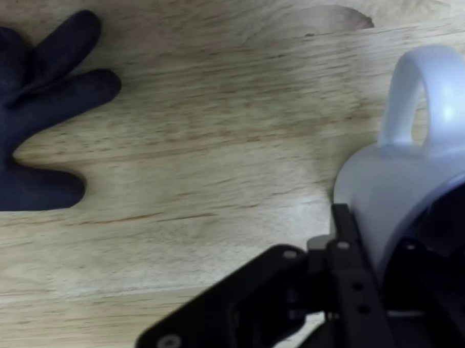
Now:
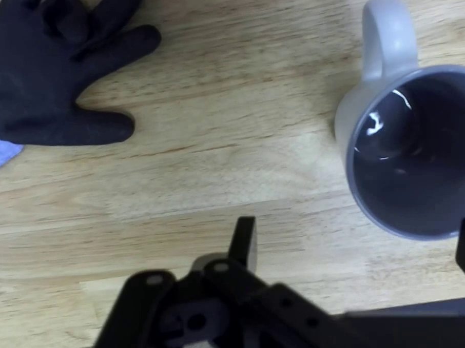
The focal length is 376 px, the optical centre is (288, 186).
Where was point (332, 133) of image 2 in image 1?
[330, 205]
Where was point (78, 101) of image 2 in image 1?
[16, 154]
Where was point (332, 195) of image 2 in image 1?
hidden
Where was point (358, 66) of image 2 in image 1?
[366, 129]
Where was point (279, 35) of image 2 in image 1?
[270, 87]
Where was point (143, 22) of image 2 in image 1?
[99, 64]
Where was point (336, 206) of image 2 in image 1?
hidden
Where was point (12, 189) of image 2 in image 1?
out of view
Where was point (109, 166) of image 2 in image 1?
[53, 233]
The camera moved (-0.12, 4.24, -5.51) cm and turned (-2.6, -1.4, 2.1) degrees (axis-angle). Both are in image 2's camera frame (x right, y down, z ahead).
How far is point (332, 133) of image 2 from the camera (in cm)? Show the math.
In image 1: (330, 205)
Lens distortion: small
Without the rotation = (330, 205) rotated by (2.6, 1.4, -2.1) degrees = (340, 186)
Parallax in y = 186 - 133 = 53 px
Pixels from centre = 186 - 186 = 0 px
Depth = (focal length · move down - pixels from centre · move ahead) / parallax = (376 · 4.24 - 0 · (-5.51)) / 53 = (1594.24 - 0) / 53 = 1594.24 / 53 = 30.1 cm
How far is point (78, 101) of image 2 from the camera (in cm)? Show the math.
In image 1: (16, 154)
Lens distortion: small
Without the rotation = (16, 154) rotated by (2.6, 1.4, -2.1) degrees = (27, 147)
Parallax in x = 27 - 78 = -51 px
Pixels from centre = 27 - 288 = -261 px
Depth = (focal length · move right - pixels from centre · move ahead) / parallax = (376 · (-0.12) - (-261) · (-5.51)) / (-51) = (-45.12 - 1438.11) / (-51) = -1483.23 / (-51) = 29.1 cm
